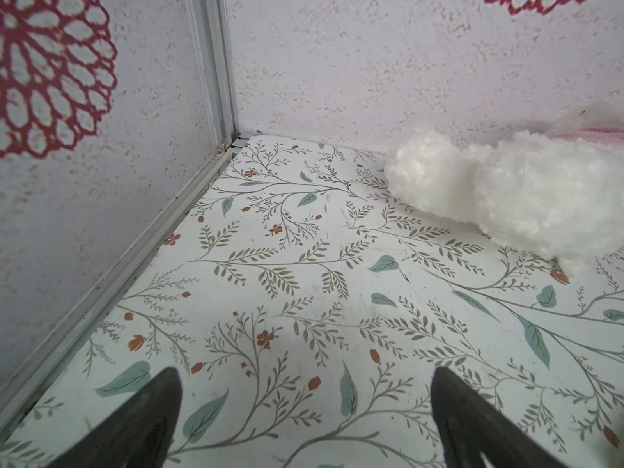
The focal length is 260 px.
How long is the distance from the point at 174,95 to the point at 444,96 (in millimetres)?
367

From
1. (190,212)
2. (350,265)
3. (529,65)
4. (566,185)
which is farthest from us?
(529,65)

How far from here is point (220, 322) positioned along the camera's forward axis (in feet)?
0.68

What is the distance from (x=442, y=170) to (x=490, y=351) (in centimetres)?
14.3

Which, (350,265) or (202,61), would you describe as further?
(202,61)

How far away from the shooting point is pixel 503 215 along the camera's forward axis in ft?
0.55

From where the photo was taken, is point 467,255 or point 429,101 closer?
point 467,255

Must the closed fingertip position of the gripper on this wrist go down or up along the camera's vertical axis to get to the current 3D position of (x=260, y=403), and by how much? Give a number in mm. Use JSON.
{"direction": "down", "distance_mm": 54}

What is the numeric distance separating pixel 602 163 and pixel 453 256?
0.429 ft

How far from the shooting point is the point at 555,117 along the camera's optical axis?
0.36 meters

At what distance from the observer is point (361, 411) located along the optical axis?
0.560 ft

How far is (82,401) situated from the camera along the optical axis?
16.7 cm

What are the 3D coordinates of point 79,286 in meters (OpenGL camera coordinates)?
(-0.221, -0.046, -0.247)

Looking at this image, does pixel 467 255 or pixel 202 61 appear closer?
pixel 467 255

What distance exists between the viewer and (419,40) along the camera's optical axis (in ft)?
1.09

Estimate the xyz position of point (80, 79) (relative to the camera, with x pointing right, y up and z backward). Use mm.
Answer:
(-209, 131, -232)

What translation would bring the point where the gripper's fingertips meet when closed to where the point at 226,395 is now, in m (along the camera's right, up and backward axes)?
(-0.056, -0.050, -0.078)

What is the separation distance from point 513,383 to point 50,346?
1.124 ft

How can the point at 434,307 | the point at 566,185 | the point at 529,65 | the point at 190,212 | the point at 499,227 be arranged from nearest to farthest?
the point at 566,185 < the point at 499,227 < the point at 434,307 < the point at 190,212 < the point at 529,65

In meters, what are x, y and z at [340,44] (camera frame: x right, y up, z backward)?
(0.038, 0.241, -0.352)

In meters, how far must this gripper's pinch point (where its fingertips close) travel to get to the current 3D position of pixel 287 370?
0.10

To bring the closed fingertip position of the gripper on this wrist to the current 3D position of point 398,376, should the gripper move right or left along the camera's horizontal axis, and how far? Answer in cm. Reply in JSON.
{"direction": "right", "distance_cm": 6.1}

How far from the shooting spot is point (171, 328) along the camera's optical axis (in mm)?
201

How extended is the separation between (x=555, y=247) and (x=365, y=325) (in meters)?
0.13

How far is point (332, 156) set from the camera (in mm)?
379

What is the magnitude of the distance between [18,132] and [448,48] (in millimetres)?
446

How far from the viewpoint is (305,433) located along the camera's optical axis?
162mm
